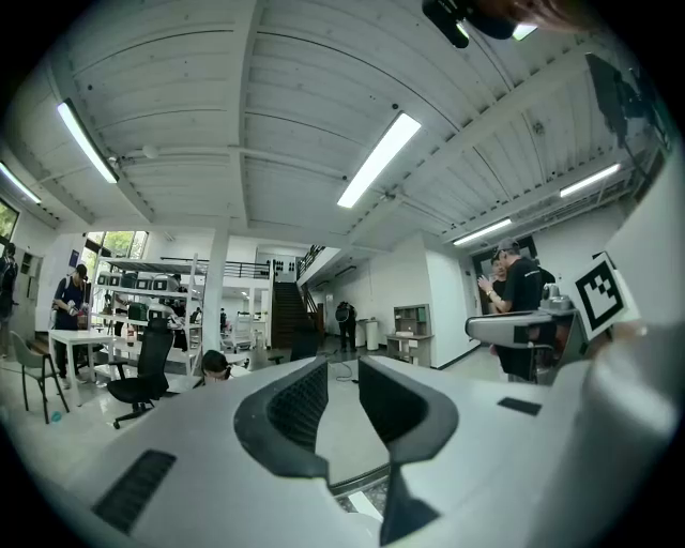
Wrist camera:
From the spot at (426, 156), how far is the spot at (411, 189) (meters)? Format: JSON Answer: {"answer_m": 0.45}
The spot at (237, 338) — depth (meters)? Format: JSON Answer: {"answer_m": 2.45}
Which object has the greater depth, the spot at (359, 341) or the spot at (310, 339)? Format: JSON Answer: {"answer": "spot at (359, 341)"}
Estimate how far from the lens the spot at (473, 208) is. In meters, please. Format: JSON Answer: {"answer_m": 2.32}
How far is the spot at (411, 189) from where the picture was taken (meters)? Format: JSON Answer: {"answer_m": 1.83}
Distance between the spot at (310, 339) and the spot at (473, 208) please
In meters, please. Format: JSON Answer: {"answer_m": 3.57}
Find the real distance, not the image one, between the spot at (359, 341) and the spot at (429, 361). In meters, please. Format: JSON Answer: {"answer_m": 2.04}
